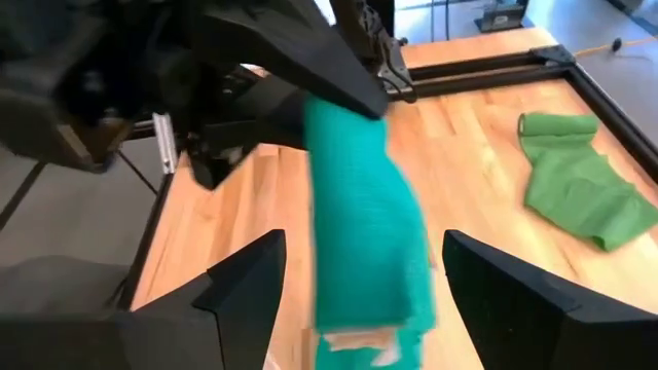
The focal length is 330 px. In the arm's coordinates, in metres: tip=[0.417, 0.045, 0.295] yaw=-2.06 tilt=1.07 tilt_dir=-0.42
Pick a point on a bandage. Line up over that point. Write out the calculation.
Bandage: at (359, 226)
Going straight down, the gripper lands at: (367, 242)
Error right in the image ≈ -0.001 m
Error up in the image ≈ -0.002 m
Image right, in the arm's axes = (cos(yaw), sin(yaw)) = (cos(-2.06), sin(-2.06)) = (-0.470, -0.883)
Image up, in the arm's axes = (-sin(yaw), cos(yaw)) = (0.883, -0.470)
Move = error right * image right + error up * image up = -0.001 * (-0.470, -0.883) + (-0.002) * (0.883, -0.470) = (-0.001, 0.002) m
Target = tip + move = (0.417, 0.045) + (-0.001, 0.002) = (0.416, 0.047) m
Distance to move = sqrt((-0.001)^2 + 0.002^2) = 0.002 m
Lined up already (within 0.02 m)? 0.002 < 0.02, so yes
